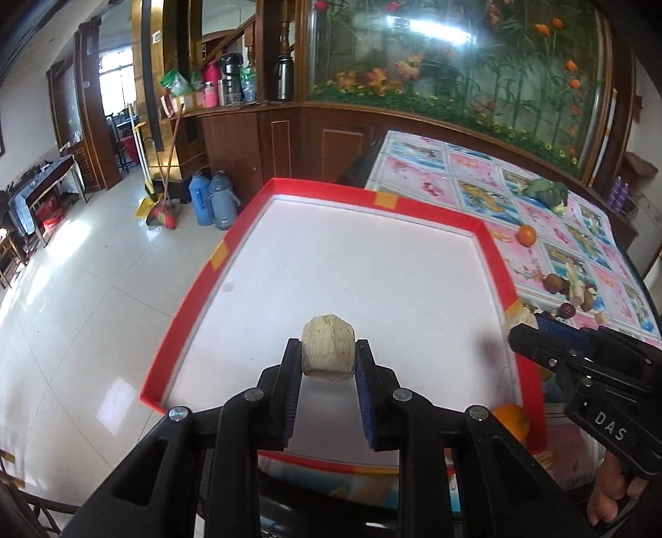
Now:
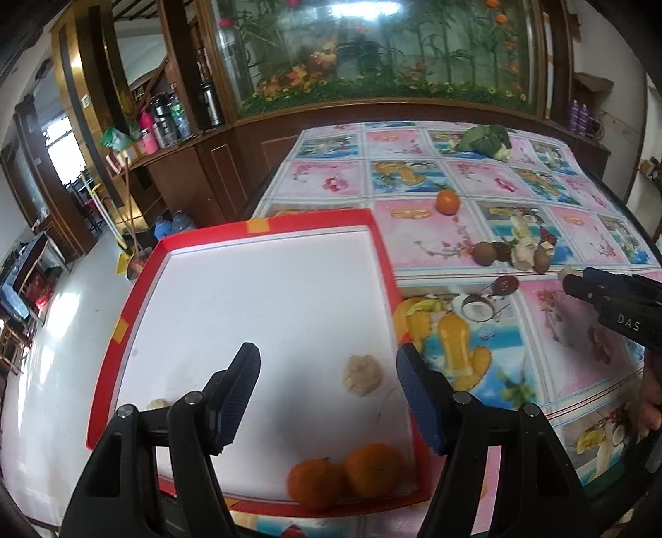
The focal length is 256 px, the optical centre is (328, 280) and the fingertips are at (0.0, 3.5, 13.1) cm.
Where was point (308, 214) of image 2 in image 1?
[433, 207]
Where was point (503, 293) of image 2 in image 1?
[564, 316]
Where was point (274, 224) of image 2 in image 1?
[399, 204]
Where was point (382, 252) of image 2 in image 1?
[495, 259]
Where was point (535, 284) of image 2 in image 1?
[581, 318]
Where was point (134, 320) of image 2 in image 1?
[234, 249]
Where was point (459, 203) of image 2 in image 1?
[535, 239]
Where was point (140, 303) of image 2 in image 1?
[242, 234]
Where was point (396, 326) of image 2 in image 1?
[508, 320]
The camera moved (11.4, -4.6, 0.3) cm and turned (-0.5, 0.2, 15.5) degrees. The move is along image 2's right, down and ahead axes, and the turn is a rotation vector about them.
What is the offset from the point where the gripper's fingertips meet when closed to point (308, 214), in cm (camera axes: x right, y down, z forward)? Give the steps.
In image 1: (433, 207)
Lens distortion: too large to triangulate
Depth by eye ≈ 26.4 cm
Right of the camera ≈ -2.2 cm
Down from the camera ≈ -6.9 cm
Offset = (right, down, depth) - fingertips = (-2.2, -6.9, 26.4) - (0.0, 3.5, 13.1) = (-2.2, -10.4, 13.3) cm
Between the fingers? no
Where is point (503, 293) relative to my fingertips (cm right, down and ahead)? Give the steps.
In image 1: (564, 316)
Lens distortion: too large to triangulate
Depth by eye ≈ 19.5 cm
Right of the camera ≈ 16.1 cm
Down from the camera ≈ 1.2 cm
Offset = (right, down, depth) - fingertips = (16.1, 1.2, 19.5) - (0.0, 3.5, 13.1) = (16.1, -2.3, 6.4) cm
Between the fingers? no
